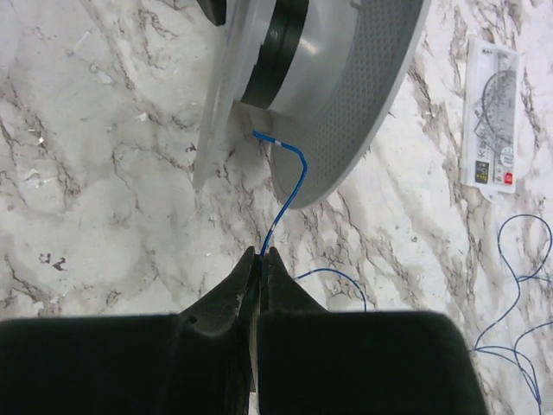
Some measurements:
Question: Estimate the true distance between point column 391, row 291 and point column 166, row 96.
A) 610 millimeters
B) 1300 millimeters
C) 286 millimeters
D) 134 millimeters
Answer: C) 286 millimeters

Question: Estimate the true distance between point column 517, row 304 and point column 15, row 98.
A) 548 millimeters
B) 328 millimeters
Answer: A) 548 millimeters

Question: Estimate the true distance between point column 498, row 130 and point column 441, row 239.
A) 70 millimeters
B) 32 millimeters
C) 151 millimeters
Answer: C) 151 millimeters

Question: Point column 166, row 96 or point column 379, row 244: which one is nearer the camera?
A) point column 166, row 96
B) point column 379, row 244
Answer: A) point column 166, row 96

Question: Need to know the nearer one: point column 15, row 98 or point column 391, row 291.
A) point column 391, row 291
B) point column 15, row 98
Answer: B) point column 15, row 98

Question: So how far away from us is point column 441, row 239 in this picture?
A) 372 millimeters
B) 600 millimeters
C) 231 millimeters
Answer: A) 372 millimeters

